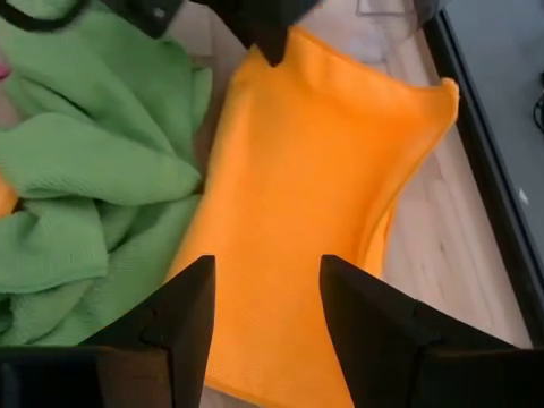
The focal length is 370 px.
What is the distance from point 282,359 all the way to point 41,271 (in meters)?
0.163

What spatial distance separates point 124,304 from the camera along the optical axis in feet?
0.692

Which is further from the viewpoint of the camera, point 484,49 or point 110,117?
point 484,49

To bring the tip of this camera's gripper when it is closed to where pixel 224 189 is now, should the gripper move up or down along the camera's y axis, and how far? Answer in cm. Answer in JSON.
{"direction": "up", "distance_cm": 3.0}

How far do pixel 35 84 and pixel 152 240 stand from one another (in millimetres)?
126

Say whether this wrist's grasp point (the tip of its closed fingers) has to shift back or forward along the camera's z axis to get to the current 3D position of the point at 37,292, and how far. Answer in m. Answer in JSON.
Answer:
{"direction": "forward", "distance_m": 0.061}

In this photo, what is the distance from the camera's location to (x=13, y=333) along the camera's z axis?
16.9cm

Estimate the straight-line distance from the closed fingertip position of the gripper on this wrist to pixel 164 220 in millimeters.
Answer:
140

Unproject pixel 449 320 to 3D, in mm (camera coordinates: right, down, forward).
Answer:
(32, 21, 70)

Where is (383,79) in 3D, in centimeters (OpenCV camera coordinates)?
(9.4, -10.6, 32.3)

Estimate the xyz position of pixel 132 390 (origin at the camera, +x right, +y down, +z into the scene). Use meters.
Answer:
(-0.016, 0.022, 0.041)

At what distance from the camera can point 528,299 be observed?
0.339 meters

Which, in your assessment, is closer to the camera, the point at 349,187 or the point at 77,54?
the point at 77,54

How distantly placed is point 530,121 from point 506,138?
0.215 m

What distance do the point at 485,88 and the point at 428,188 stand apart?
5.820 feet

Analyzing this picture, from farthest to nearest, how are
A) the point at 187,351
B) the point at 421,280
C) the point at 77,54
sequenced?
the point at 421,280
the point at 77,54
the point at 187,351

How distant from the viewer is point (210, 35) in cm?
33.3

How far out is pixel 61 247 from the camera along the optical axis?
17.8 centimetres

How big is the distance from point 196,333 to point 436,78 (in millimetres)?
424

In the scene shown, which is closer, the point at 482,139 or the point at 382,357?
the point at 382,357

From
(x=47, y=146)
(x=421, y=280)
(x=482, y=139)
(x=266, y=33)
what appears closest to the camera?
(x=47, y=146)

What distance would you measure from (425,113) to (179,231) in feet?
0.754

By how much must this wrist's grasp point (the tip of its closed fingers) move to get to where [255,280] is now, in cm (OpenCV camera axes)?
(-1.2, 3.6, 15.4)

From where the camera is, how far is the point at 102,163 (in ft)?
0.645

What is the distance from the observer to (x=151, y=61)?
0.913ft

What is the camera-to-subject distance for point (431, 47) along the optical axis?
16.81 inches

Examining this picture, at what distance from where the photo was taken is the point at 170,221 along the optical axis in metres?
0.232
